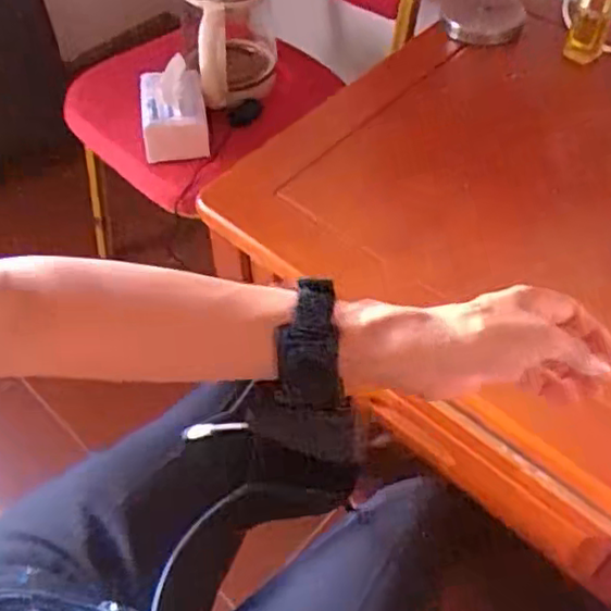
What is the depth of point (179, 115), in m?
0.97
